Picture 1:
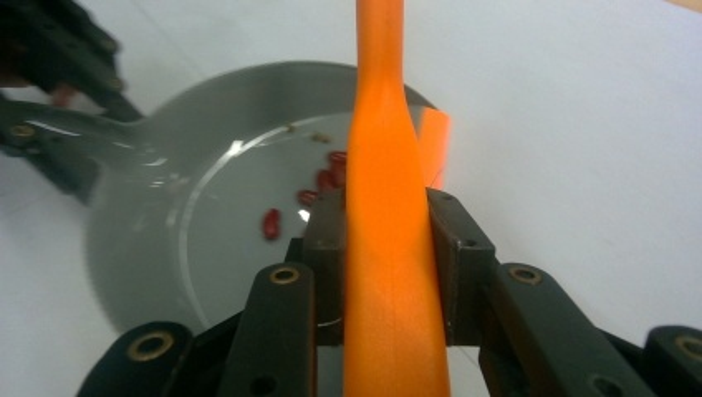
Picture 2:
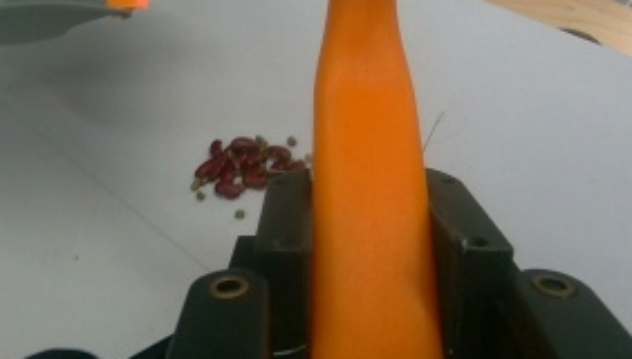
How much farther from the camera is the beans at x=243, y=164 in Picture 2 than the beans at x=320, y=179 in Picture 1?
7.9 cm
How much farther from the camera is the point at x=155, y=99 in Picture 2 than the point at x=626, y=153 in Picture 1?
12.2 cm
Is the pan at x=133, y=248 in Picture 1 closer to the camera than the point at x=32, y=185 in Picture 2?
yep
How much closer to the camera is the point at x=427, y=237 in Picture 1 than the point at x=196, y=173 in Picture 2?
18.7 cm
